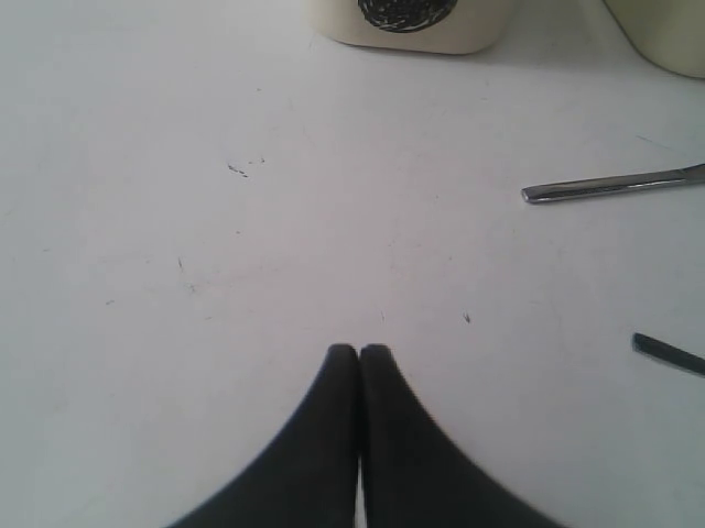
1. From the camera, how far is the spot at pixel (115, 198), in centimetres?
28 cm.
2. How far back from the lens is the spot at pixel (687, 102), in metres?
0.41 m.
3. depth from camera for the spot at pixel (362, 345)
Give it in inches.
9 in.
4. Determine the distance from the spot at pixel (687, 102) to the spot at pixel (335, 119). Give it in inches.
11 in.
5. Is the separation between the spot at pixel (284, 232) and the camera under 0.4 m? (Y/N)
Y.
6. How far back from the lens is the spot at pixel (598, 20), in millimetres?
483 mm.
